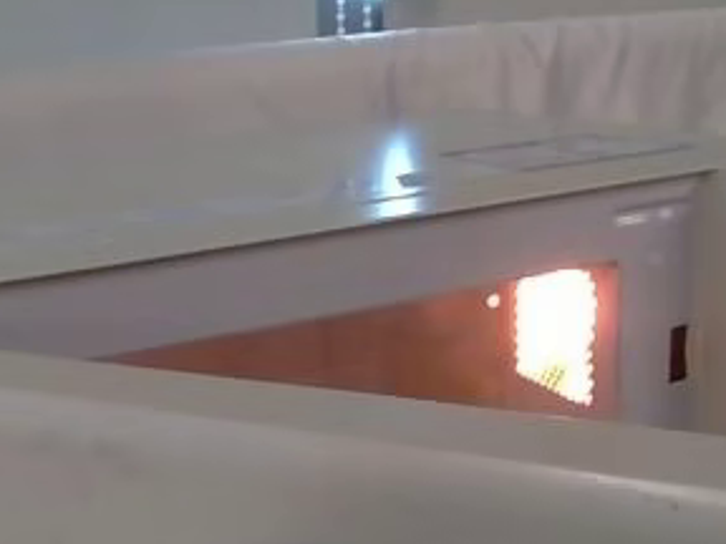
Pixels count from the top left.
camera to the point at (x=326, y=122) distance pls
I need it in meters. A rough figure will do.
0.66

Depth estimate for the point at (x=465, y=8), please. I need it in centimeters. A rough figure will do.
96

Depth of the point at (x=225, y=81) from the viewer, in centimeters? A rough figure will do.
62

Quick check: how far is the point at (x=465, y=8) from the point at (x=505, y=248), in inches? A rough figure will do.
26

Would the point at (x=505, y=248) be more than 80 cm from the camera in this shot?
nope

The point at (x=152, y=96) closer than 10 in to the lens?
nope

